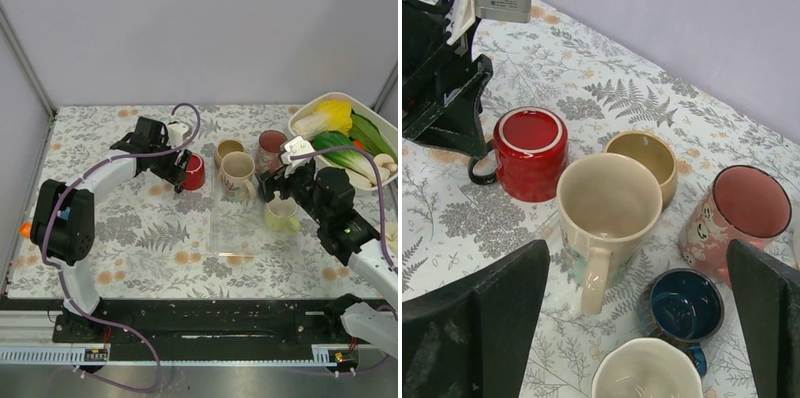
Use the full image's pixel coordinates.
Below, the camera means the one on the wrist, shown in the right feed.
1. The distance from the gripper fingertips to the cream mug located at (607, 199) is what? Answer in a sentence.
Distance from the claw tips to the cream mug located at (607, 199) is estimated at 8.8 inches.
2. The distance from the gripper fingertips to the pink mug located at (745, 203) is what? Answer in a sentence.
Distance from the claw tips to the pink mug located at (745, 203) is estimated at 10.4 inches.
